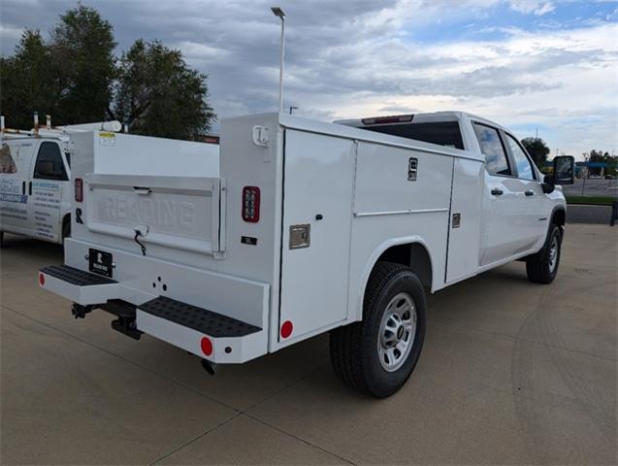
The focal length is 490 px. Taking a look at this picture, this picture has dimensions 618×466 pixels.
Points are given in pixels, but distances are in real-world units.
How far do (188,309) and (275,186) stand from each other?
3.00 ft

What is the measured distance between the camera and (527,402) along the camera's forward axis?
3.54m

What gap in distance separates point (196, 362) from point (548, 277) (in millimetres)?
5636

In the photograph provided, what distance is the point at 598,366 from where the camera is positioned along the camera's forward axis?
14.0 ft

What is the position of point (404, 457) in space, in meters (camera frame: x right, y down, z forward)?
(0.54, 1.28, 2.82)

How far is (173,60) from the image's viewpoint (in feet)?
89.6

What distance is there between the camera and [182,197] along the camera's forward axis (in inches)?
116

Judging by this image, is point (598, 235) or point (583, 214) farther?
point (583, 214)

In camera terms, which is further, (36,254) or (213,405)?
(36,254)

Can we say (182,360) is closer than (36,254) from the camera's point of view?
Yes

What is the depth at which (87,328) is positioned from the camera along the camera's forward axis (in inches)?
191

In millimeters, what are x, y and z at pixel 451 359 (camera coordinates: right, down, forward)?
(1245, 1105, 4316)

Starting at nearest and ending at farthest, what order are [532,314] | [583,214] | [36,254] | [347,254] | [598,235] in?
[347,254], [532,314], [36,254], [598,235], [583,214]

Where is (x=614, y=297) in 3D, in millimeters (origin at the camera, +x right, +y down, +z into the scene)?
(4208, 888, 6809)

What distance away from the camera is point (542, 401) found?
357 centimetres

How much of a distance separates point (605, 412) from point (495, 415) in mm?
808

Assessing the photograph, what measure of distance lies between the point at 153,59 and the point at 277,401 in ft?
89.1

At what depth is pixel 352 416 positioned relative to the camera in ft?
10.7

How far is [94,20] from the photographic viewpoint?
2700cm

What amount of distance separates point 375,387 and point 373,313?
21.2 inches

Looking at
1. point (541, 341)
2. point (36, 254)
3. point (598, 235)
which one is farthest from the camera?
point (598, 235)

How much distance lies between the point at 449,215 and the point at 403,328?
3.63 feet

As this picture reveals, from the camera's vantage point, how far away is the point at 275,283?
8.27ft
